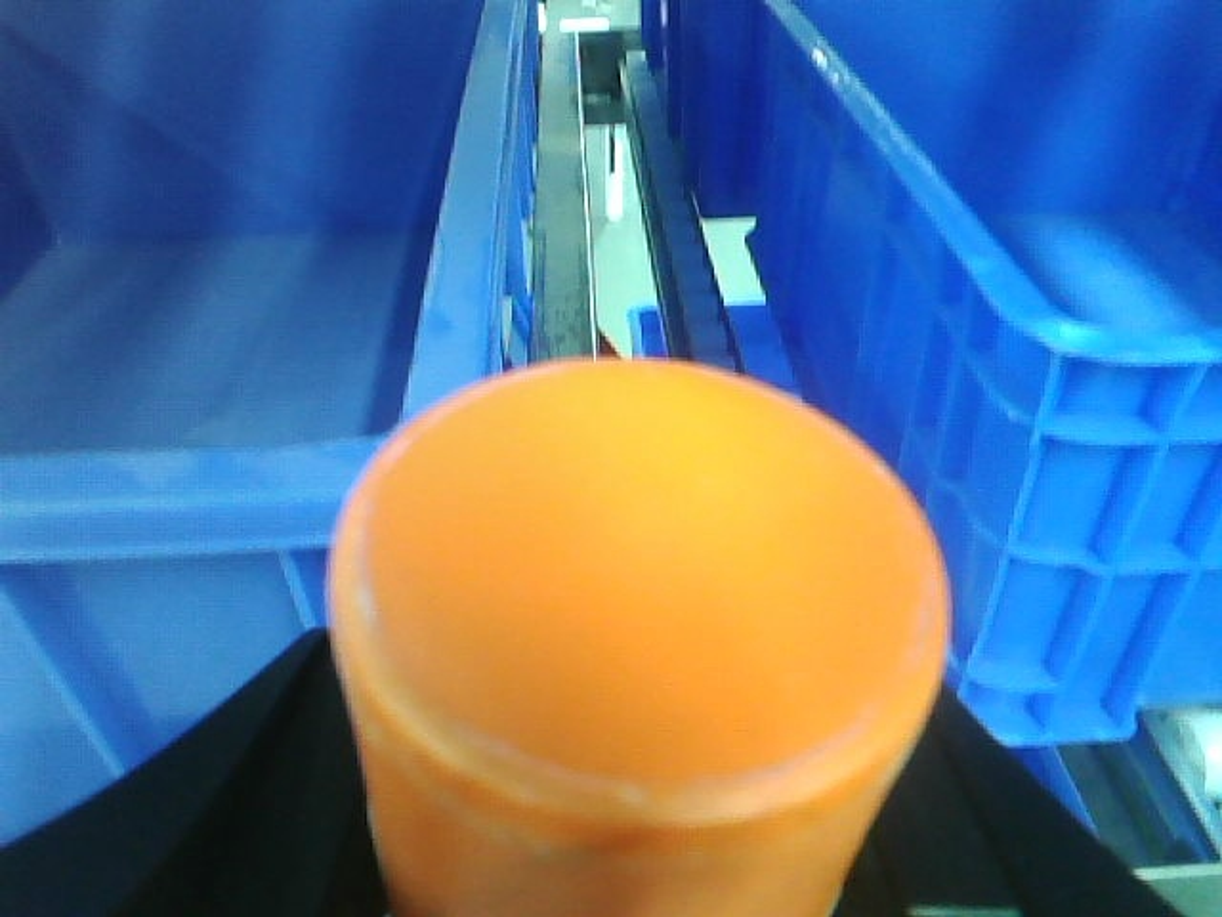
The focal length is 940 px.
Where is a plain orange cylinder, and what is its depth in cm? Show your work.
Position in the image: (642, 575)
Opposite edges: (331, 637), (948, 637)
Size in the image = 948 - 331 = 617 px
Real size ≈ 4.7 cm
Depth = focal length × real size / size in the image = 940 × 4.7 / 617 = 7.2 cm
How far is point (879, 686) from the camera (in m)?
0.068
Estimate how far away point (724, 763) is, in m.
0.064
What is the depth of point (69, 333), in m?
0.539
